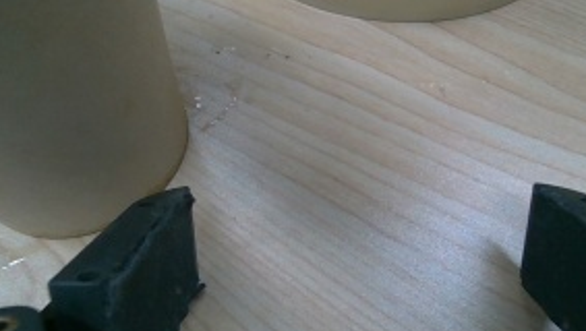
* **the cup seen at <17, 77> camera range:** 6.8 centimeters
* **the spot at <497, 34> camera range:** 13.9 centimeters
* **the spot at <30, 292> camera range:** 10.4 centimeters
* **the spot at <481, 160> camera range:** 11.6 centimeters
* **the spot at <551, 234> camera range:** 7.8 centimeters
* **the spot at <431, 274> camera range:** 10.1 centimeters
